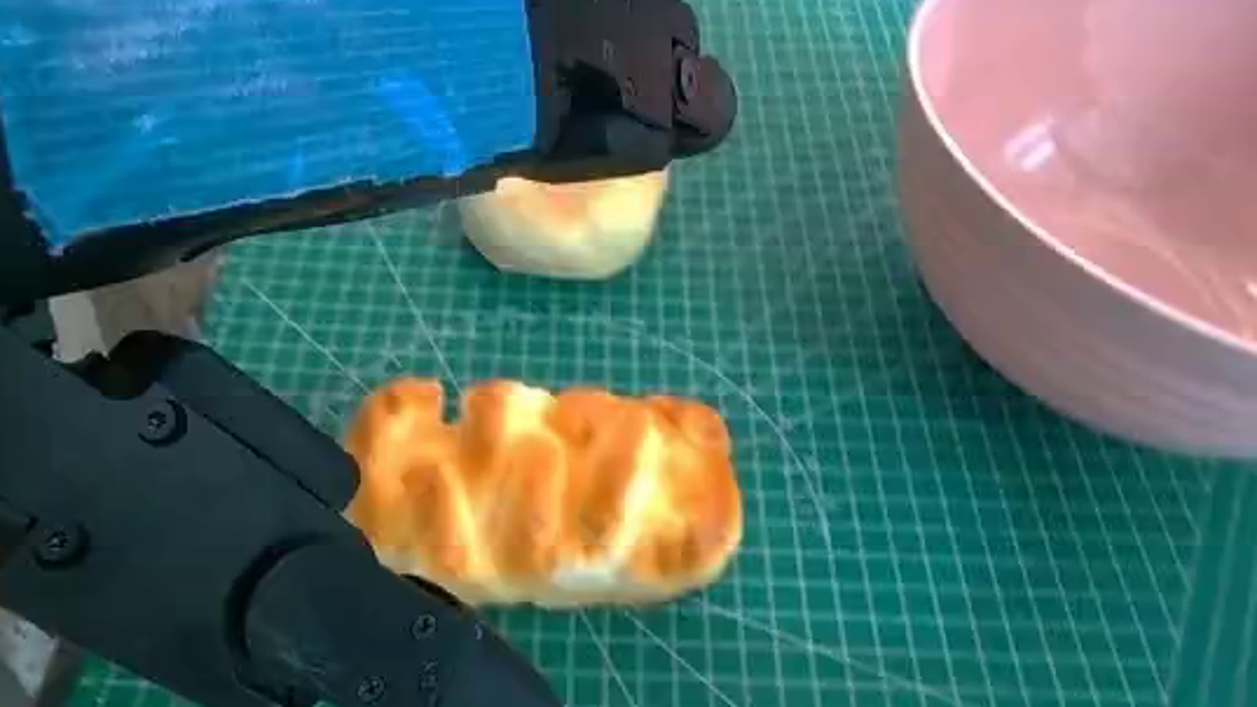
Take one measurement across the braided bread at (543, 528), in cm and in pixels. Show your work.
Actual size: about 5.8 cm
Endpoints: (542, 605), (547, 389)
Size in pixels = sqrt((547 - 542)^2 + (605 - 389)^2) = 216 px
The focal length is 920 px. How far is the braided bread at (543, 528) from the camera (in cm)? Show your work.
Depth = focal length * actual size / size in pixels = 920 * 5.8 / 216 = 24.7 cm
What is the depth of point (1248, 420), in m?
0.222
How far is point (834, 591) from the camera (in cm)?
26.6
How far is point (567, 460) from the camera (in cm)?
24.4
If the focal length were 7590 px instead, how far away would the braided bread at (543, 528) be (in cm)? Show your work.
Depth = focal length * actual size / size in pixels = 7590 * 5.8 / 216 = 203.8 cm
